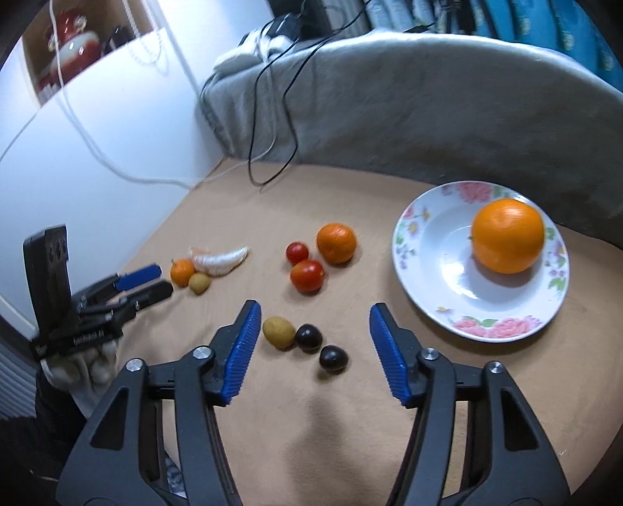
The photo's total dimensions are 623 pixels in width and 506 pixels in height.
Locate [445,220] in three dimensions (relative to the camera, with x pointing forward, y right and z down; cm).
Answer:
(22.4, 13.9, -2.6)

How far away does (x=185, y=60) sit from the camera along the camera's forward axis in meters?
0.342

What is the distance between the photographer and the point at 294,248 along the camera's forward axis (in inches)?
10.02

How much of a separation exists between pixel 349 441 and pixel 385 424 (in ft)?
0.096

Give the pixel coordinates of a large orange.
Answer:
[507, 235]

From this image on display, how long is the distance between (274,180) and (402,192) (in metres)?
0.215

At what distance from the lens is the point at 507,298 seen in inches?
6.14

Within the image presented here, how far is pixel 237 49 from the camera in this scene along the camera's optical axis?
0.300 metres

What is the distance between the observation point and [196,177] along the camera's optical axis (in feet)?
1.593

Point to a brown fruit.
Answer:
(278, 332)

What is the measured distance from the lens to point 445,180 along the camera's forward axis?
26.6 cm

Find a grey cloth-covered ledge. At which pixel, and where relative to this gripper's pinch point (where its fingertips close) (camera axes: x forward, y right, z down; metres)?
(409, 101), offset (0.086, 0.105, -0.196)

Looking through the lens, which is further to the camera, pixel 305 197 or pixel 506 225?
pixel 305 197

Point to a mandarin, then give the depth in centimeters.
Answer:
(336, 243), 22.8 centimeters

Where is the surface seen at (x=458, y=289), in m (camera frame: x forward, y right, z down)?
(0.183, 0.130, 0.039)

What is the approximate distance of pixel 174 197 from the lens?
0.455m

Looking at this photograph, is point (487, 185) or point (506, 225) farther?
point (487, 185)

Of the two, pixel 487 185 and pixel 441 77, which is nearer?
pixel 441 77

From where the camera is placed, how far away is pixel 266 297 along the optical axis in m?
0.247

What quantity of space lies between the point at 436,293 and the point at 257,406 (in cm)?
17.9

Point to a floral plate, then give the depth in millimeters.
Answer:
(440, 272), 199 millimeters

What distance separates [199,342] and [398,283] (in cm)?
21.7
